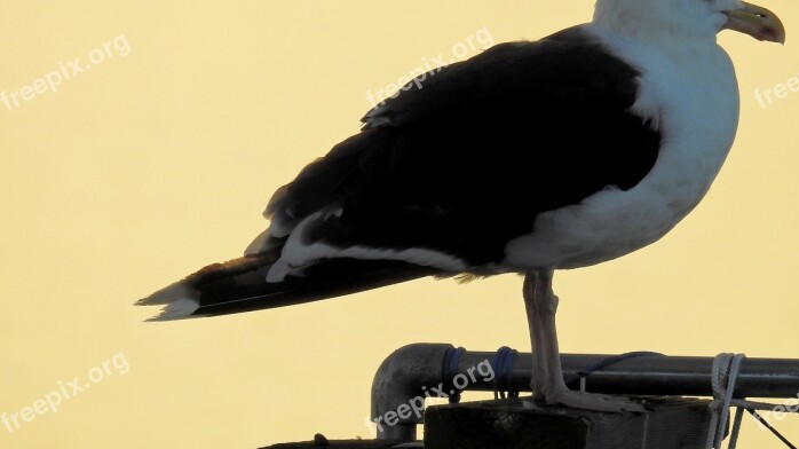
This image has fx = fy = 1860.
The seagull: how long? Reply in plain English.
Answer: Probably 1.9 ft.
Camera-to-seagull range? Reply in plain English.
Answer: Maybe 5.1 ft.
